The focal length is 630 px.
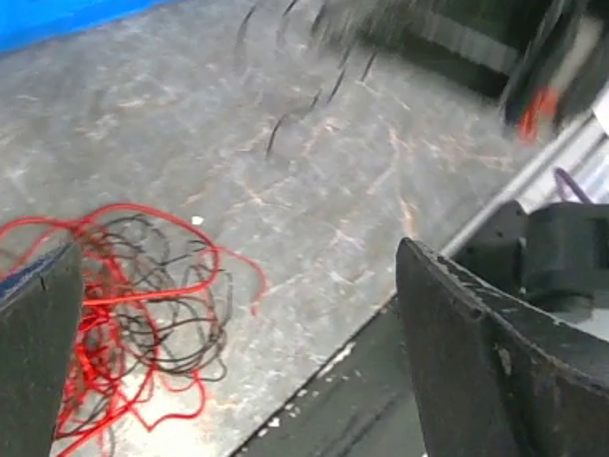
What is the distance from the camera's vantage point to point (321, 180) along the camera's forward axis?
541 millimetres

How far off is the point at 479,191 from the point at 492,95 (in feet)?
1.35

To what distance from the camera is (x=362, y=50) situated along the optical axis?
24.5 centimetres

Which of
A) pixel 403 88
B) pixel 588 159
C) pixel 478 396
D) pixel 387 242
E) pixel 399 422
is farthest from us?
pixel 588 159

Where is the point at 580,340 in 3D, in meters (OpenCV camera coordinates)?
(0.039, 0.016, 0.094)

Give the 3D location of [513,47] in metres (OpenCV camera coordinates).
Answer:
(0.076, -0.066, 0.231)

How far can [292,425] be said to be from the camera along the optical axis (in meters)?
0.48

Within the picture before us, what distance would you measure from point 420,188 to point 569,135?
25.2cm

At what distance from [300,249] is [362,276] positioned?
0.211ft

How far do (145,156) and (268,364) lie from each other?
0.18 meters

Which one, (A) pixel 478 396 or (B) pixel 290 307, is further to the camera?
(B) pixel 290 307

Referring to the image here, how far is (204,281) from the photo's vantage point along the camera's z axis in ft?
1.53

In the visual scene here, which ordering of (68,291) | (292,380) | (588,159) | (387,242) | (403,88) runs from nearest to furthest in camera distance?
(68,291), (292,380), (387,242), (403,88), (588,159)

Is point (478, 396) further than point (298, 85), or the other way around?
point (298, 85)

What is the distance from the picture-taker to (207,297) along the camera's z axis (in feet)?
1.52

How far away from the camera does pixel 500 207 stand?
0.65 meters

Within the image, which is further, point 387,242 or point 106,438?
point 387,242

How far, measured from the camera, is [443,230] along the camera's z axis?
604 millimetres

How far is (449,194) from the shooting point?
2.035 ft

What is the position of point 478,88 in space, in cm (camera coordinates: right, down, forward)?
(6.7, -5.4, 24.6)

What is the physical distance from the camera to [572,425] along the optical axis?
7.4 centimetres

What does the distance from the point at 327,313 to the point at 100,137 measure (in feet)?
0.74

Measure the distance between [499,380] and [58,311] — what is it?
84 millimetres
